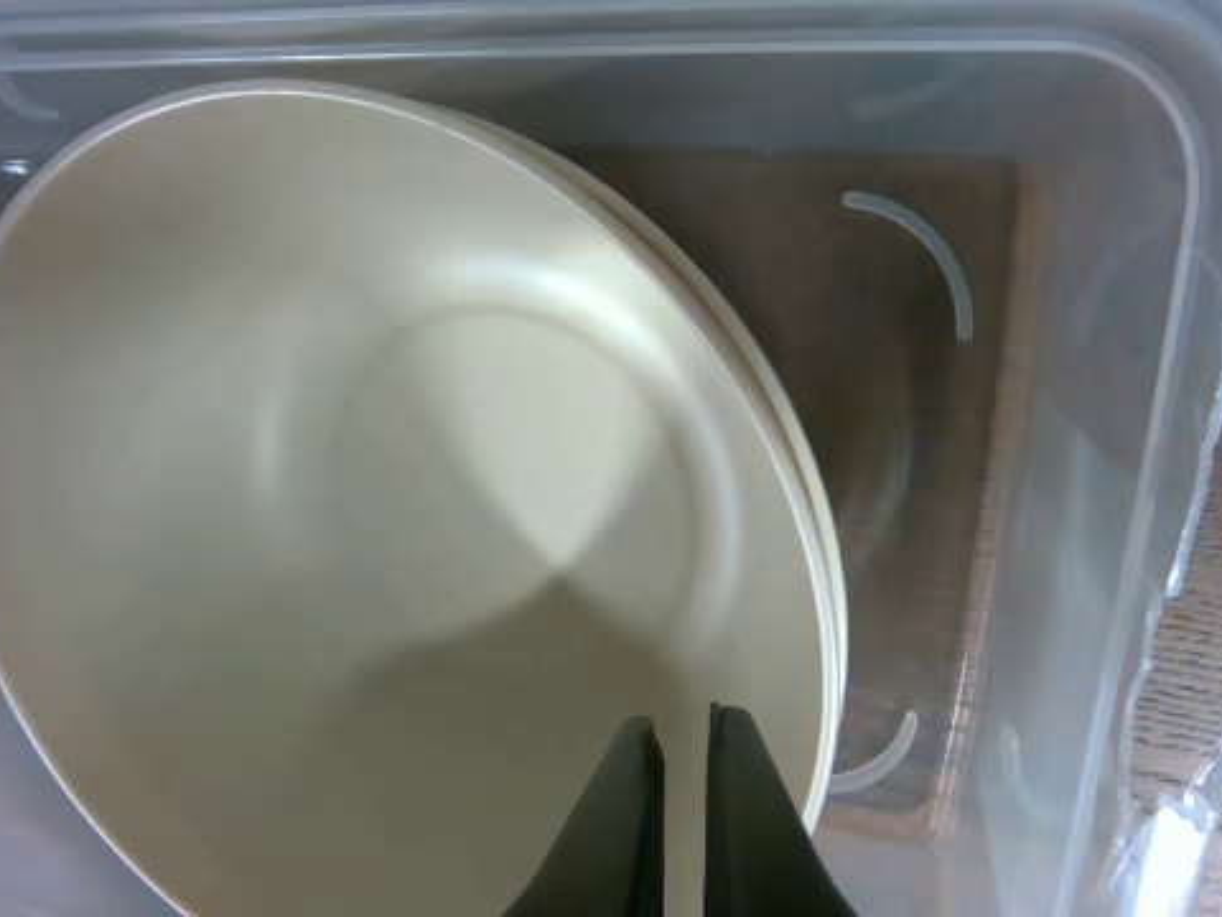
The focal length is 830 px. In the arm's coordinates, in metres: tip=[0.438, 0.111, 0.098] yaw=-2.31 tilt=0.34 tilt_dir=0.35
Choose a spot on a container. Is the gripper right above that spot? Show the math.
Container: pixel (1090, 131)
Where the gripper would land: (779, 528)
Offset right in the image ≈ 0.052 m
Offset up in the image ≈ 0.077 m
Image right, in the arm's axes = (cos(yaw), sin(yaw)) = (cos(-2.31), sin(-2.31)) = (-0.674, -0.739)
Image up, in the arm's axes = (-sin(yaw), cos(yaw)) = (0.739, -0.674)
Move = offset right × image right + offset up × image up = 0.052 × (-0.674, -0.739) + 0.077 × (0.739, -0.674) = (0.022, -0.090) m
Target = tip + move = (0.438, 0.111) + (0.022, -0.090) = (0.460, 0.021) m
Length of the move = √(0.022² + (-0.090)²) = 0.093 m
Lined up (within 0.02 m)? 0.093 ≥ 0.02, so no
